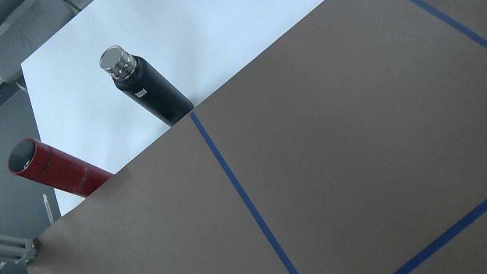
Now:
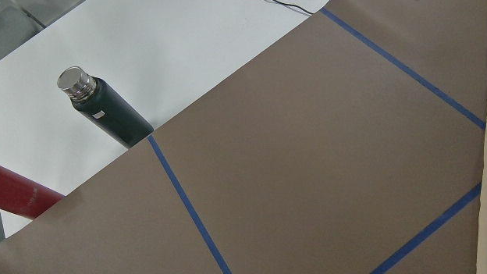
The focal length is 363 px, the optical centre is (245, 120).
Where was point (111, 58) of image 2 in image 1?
[147, 37]
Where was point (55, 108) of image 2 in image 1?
[97, 89]
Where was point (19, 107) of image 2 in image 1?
[64, 90]
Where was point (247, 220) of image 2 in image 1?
[294, 194]
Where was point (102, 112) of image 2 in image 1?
[144, 91]
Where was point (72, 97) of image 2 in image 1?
[115, 77]
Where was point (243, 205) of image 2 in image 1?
[289, 179]
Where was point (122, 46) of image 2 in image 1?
[157, 23]
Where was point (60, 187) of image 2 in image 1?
[108, 166]
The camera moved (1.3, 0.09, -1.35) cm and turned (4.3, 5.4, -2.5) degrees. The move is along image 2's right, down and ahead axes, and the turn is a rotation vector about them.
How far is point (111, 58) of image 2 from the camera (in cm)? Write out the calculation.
Same point in image 1: (147, 37)
Lens distortion: small
Corrected for the turn = (147, 37) rotated by (-4.3, -5.4, 2.5) degrees = (114, 58)
Shift in x = 114 − 111 = 3 px, too small to triangulate
Depth ≈ 94.7 cm
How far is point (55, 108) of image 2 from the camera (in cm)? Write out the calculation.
Same point in image 1: (97, 89)
Lens distortion: small
Corrected for the turn = (97, 89) rotated by (-4.3, -5.4, 2.5) degrees = (57, 108)
Shift in x = 57 − 55 = 2 px, too small to triangulate
Depth ≈ 91.2 cm
